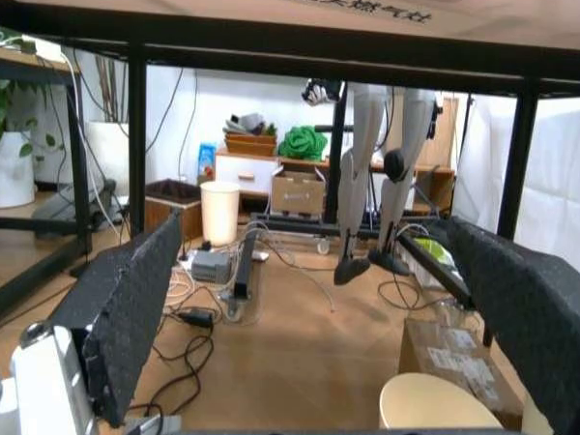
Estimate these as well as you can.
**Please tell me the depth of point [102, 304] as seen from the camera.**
The camera is 7 cm from point [102, 304].

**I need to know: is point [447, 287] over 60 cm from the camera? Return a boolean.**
true

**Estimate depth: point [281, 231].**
202 cm.

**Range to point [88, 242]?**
Depth: 168 cm.

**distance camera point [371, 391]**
Depth: 105 cm.

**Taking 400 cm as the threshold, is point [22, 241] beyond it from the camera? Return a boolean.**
false

